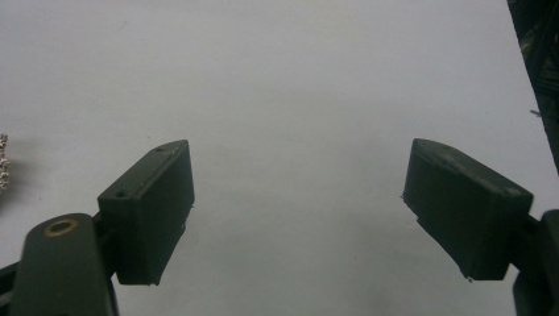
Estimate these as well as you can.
| distant one of the spot at pixel (x=311, y=124), the spot at pixel (x=328, y=204) | spot at pixel (x=311, y=124) |
| the spot at pixel (x=393, y=46) minus the spot at pixel (x=135, y=100) depth (cm) | 2.8 |
| the spot at pixel (x=202, y=159) camera distance (cm) | 13.5 |
| d(the spot at pixel (x=202, y=159), the spot at pixel (x=471, y=299)) (cm) | 12.5 |
| depth reading for the spot at pixel (x=336, y=228) (cm) | 12.1 |
| camera-to-spot at pixel (x=471, y=299) distance (cm) | 10.9 |
| true distance the spot at pixel (x=135, y=100) to the spot at pixel (x=311, y=124) (cm) | 9.4 |
